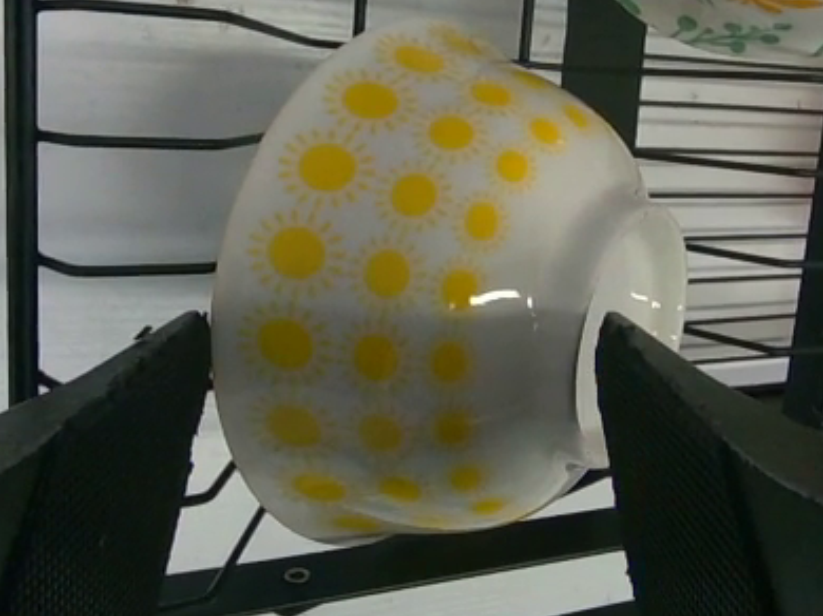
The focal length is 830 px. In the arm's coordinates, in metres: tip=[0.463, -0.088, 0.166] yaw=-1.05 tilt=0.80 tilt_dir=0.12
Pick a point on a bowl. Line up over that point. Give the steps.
Bowl: at (442, 222)
Going straight down, the gripper lands at: (394, 366)
Gap right in the picture: about 0.007 m
Gap up in the picture: about 0.026 m
Picture right, in the arm's axes = (cos(yaw), sin(yaw)) = (cos(-1.05), sin(-1.05)) = (0.498, -0.867)
Picture up, in the arm's axes = (-sin(yaw), cos(yaw)) = (0.867, 0.498)
Move = gap right * picture right + gap up * picture up = 0.007 * (0.498, -0.867) + 0.026 * (0.867, 0.498) = (0.026, 0.007) m
Goal = tip + move = (0.463, -0.088) + (0.026, 0.007) = (0.489, -0.081) m
Distance to move = sqrt(0.026^2 + 0.007^2) = 0.027 m
Already lined up (within 0.02 m)? 0.027 >= 0.02, so no
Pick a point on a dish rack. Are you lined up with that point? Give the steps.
Dish rack: at (663, 85)
Going straight down, the gripper lands at: (394, 366)
Gap right in the picture: about 0.165 m
Gap up in the picture: about 0.061 m
Picture right, in the arm's axes = (cos(yaw), sin(yaw)) = (cos(-1.05), sin(-1.05)) = (0.498, -0.867)
Picture up, in the arm's axes = (-sin(yaw), cos(yaw)) = (0.867, 0.498)
Move = gap right * picture right + gap up * picture up = 0.165 * (0.498, -0.867) + 0.061 * (0.867, 0.498) = (0.135, -0.113) m
Goal = tip + move = (0.463, -0.088) + (0.135, -0.113) = (0.598, -0.201) m
Distance to move = sqrt(0.135^2 + (-0.113)^2) = 0.176 m
Lined up (within 0.02 m)? 0.176 >= 0.02, so no
